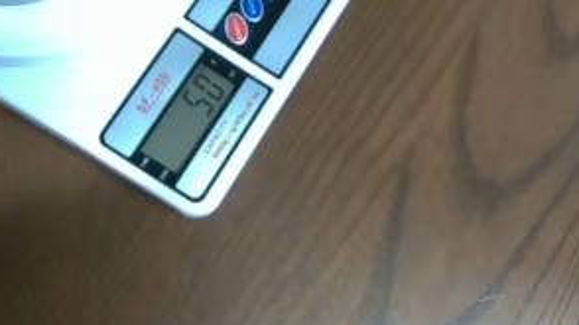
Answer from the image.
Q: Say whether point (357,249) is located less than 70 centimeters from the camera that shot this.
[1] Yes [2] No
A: [1]
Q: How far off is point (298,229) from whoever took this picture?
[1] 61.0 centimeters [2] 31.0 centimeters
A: [2]
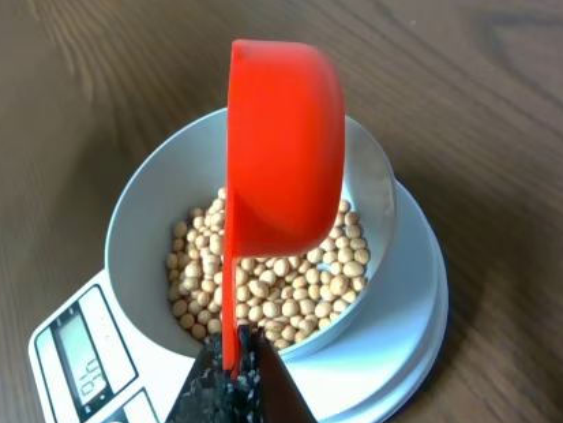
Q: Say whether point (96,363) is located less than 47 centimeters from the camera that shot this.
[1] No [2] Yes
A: [2]
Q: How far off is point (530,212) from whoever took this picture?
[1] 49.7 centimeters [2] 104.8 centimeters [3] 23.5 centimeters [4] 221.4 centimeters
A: [3]
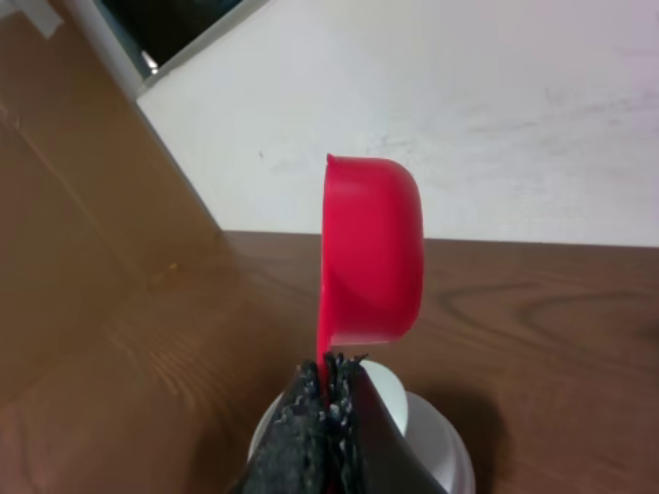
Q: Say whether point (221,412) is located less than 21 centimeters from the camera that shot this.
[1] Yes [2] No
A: [2]
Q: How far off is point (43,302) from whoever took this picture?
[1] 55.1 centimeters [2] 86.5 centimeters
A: [2]
